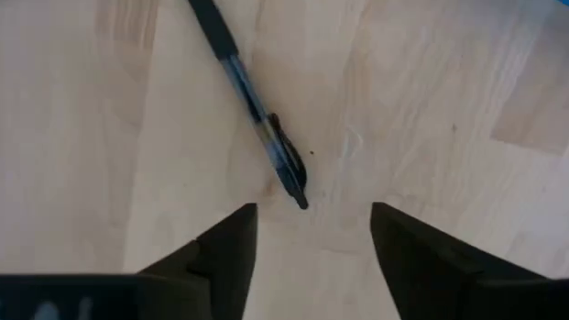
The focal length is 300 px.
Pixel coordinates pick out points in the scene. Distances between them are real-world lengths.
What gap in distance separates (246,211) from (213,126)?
0.07 meters

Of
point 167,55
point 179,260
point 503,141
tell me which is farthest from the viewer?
point 503,141

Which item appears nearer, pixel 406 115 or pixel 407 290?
pixel 407 290

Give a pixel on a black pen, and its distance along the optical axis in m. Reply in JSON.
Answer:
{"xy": [250, 97], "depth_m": 0.144}

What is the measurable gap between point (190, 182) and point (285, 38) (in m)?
0.09

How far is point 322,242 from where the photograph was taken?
0.575ft

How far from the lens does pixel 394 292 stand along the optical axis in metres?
0.09

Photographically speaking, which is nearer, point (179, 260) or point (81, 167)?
point (179, 260)

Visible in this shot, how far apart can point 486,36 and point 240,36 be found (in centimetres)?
12.1

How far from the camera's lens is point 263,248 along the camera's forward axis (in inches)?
6.83

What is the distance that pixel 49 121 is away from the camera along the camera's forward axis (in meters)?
0.14

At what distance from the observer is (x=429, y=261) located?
2.74 inches

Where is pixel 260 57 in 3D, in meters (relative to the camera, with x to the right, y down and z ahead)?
(-0.011, -0.049, 0.140)

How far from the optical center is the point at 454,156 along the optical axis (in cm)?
16.4

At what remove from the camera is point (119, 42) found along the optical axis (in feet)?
0.44

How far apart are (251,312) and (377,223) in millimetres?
128

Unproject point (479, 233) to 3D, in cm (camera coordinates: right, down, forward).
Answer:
(12.1, 4.6, 18.2)

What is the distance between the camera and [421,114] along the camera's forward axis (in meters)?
0.15
